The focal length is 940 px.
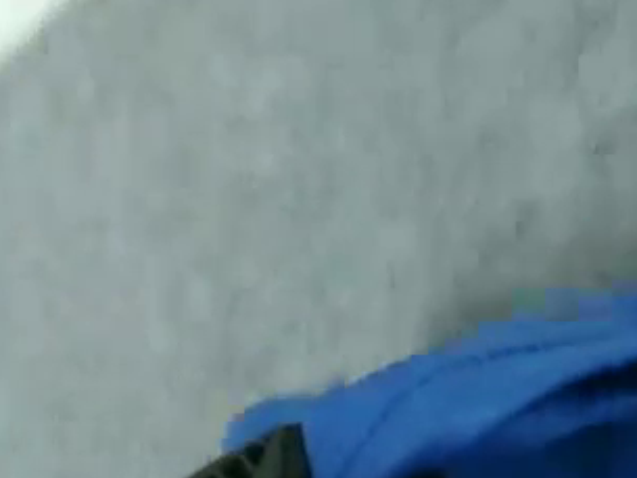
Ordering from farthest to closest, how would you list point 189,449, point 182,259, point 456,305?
point 182,259, point 189,449, point 456,305

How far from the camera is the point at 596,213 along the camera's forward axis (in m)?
0.259

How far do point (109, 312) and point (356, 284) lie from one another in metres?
0.102

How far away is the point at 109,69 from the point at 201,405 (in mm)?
163

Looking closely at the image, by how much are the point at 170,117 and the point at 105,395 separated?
109 mm

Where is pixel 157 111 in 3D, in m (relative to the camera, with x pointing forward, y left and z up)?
(0.375, 0.062, 0.049)

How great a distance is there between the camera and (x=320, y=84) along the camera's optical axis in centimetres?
33.4

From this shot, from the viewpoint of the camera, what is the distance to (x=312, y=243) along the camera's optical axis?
1.011ft

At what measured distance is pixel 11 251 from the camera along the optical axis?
38.8 cm

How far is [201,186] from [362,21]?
0.082m

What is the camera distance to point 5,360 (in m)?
0.365

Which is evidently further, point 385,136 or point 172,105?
point 172,105

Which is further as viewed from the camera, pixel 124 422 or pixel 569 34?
pixel 124 422

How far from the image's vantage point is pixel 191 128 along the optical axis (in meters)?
0.361

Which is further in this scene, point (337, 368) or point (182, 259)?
point (182, 259)

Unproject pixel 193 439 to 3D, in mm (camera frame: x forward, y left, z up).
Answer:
(303, 40, -64)

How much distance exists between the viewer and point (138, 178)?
365 millimetres

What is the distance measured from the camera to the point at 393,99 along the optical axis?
0.314 metres

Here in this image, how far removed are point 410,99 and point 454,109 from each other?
17mm

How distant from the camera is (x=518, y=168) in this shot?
278 mm

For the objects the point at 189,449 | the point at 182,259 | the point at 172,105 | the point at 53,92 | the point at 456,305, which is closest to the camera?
the point at 456,305

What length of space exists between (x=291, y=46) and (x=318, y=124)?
3.9cm

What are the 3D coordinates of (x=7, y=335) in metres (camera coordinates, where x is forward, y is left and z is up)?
(0.370, 0.120, -0.037)
